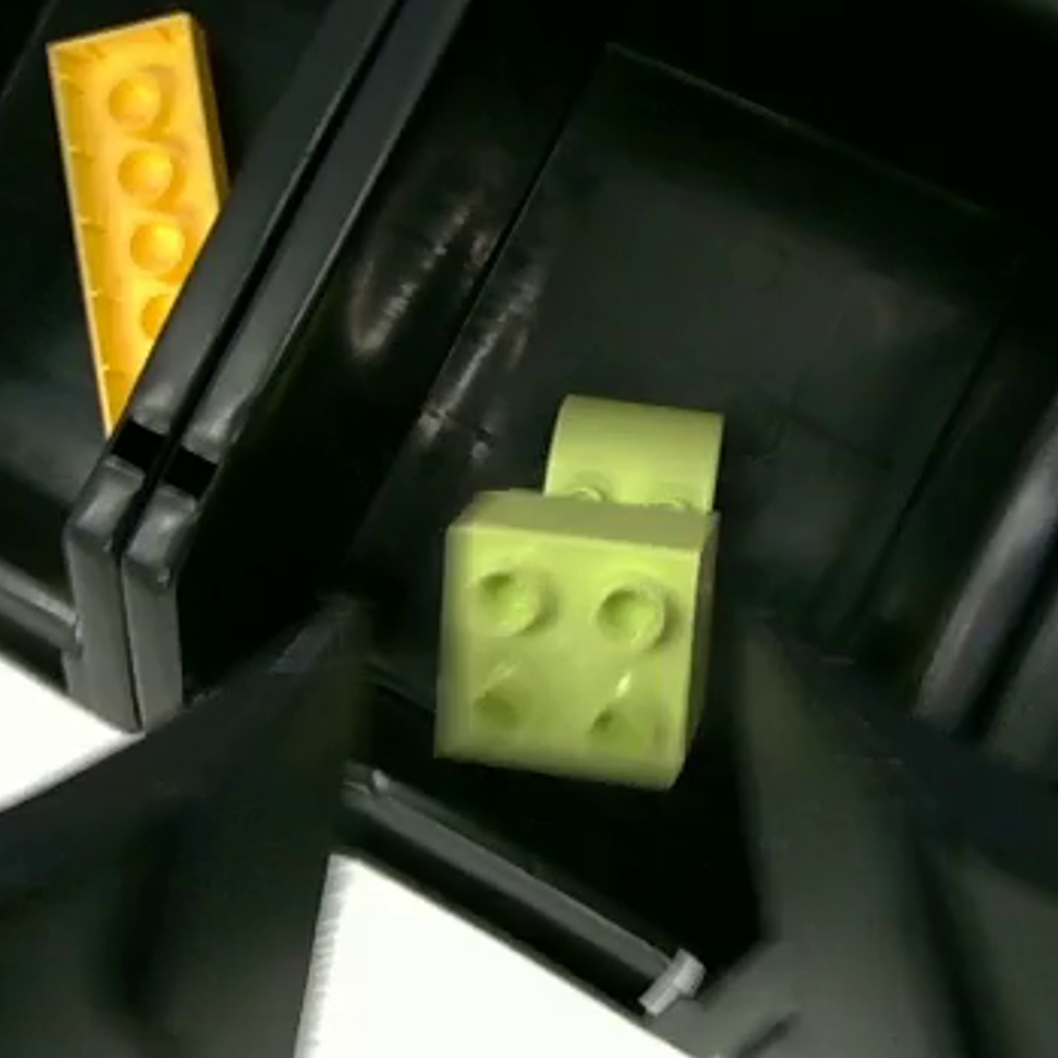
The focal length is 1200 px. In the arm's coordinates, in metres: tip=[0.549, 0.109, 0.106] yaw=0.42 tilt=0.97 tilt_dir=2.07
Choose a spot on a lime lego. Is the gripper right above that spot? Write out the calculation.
Lime lego: pixel (577, 632)
Spot straight below the gripper: (591, 630)
Gap right in the picture ≈ -0.002 m
Gap up in the picture ≈ 0.000 m
Picture right, in the arm's axes = (cos(yaw), sin(yaw)) = (cos(0.42), sin(0.42)) = (0.913, 0.408)
Picture up, in the arm's axes = (-sin(yaw), cos(yaw)) = (-0.408, 0.913)
Move = gap right * picture right + gap up * picture up = -0.002 * (0.913, 0.408) + 0.000 * (-0.408, 0.913) = (-0.002, -0.001) m
New position = tip + move = (0.549, 0.109) + (-0.002, -0.001) = (0.547, 0.108) m
Length of the move = sqrt((-0.002)^2 + (-0.001)^2) = 0.002 m
Lined up (within 0.02 m)? 0.002 < 0.02, so yes
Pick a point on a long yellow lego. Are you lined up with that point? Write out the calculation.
Long yellow lego: pixel (134, 177)
Spot straight below the gripper: (591, 630)
Gap right in the picture ≈ -0.096 m
Gap up in the picture ≈ 0.092 m
Picture right, in the arm's axes = (cos(yaw), sin(yaw)) = (cos(0.42), sin(0.42)) = (0.913, 0.408)
Picture up, in the arm's axes = (-sin(yaw), cos(yaw)) = (-0.408, 0.913)
Move = gap right * picture right + gap up * picture up = -0.096 * (0.913, 0.408) + 0.092 * (-0.408, 0.913) = (-0.125, 0.045) m
New position = tip + move = (0.549, 0.109) + (-0.125, 0.045) = (0.424, 0.154) m
Length of the move = sqrt((-0.125)^2 + 0.045^2) = 0.133 m
Lined up (within 0.02 m)? 0.133 >= 0.02, so no
